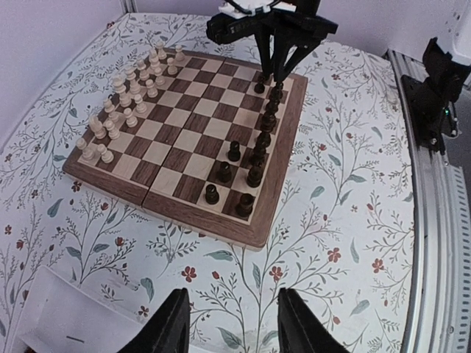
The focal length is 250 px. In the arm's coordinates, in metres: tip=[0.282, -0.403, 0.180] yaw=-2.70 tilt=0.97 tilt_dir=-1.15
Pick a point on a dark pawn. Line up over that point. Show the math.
Dark pawn: pixel (211, 196)
Spot straight below the gripper: (230, 302)
Gap right in the image ≈ -0.020 m
Gap up in the image ≈ 0.107 m
Image right, in the arm's axes = (cos(yaw), sin(yaw)) = (cos(-2.70), sin(-2.70)) = (-0.904, -0.427)
Image up, in the arm's axes = (-sin(yaw), cos(yaw)) = (0.427, -0.904)
Move = gap right * image right + gap up * image up = -0.020 * (-0.904, -0.427) + 0.107 * (0.427, -0.904) = (0.064, -0.088) m
Goal = tip + move = (0.282, -0.403) + (0.064, -0.088) = (0.346, -0.491) m
Distance to move = sqrt(0.064^2 + (-0.088)^2) = 0.109 m
Already lined up (within 0.02 m)? 0.109 >= 0.02, so no
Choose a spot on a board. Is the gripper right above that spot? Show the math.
Board: pixel (207, 107)
Spot straight below the gripper: (230, 302)
Gap right in the image ≈ -0.034 m
Gap up in the image ≈ 0.248 m
Image right, in the arm's axes = (cos(yaw), sin(yaw)) = (cos(-2.70), sin(-2.70)) = (-0.904, -0.427)
Image up, in the arm's axes = (-sin(yaw), cos(yaw)) = (0.427, -0.904)
Move = gap right * image right + gap up * image up = -0.034 * (-0.904, -0.427) + 0.248 * (0.427, -0.904) = (0.137, -0.210) m
Goal = tip + move = (0.282, -0.403) + (0.137, -0.210) = (0.419, -0.613) m
Distance to move = sqrt(0.137^2 + (-0.210)^2) = 0.251 m
Lined up (within 0.02 m)? 0.251 >= 0.02, so no
